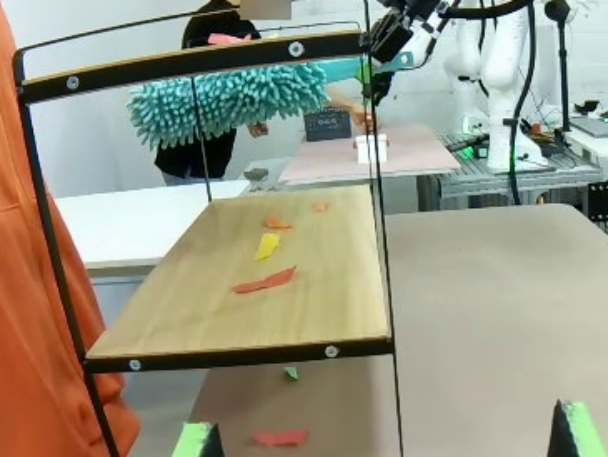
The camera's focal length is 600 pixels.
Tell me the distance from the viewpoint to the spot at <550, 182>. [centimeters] approximately 198.6 centimeters
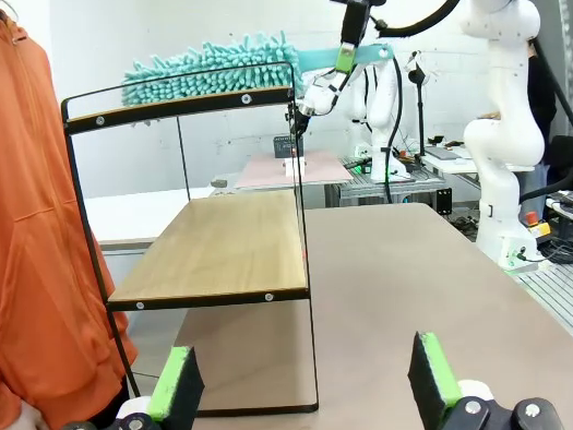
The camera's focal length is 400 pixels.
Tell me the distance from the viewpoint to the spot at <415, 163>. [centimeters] approximately 243.0 centimeters
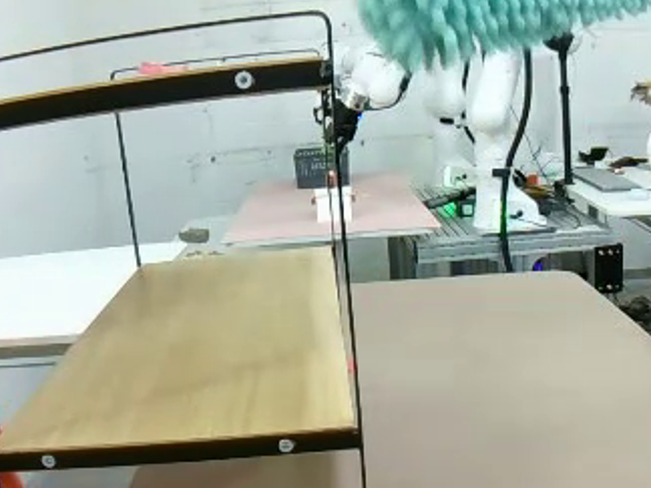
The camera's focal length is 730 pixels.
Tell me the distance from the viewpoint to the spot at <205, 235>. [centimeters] approximately 269.0 centimeters
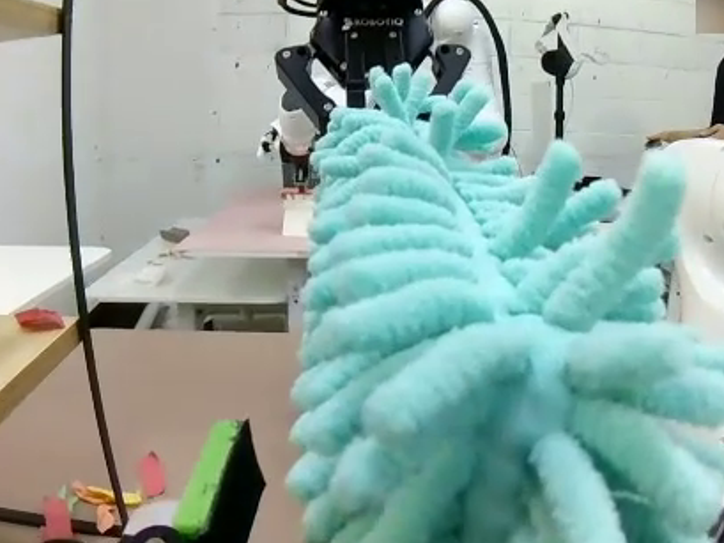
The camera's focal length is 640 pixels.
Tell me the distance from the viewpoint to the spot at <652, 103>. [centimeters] approximately 333.4 centimeters
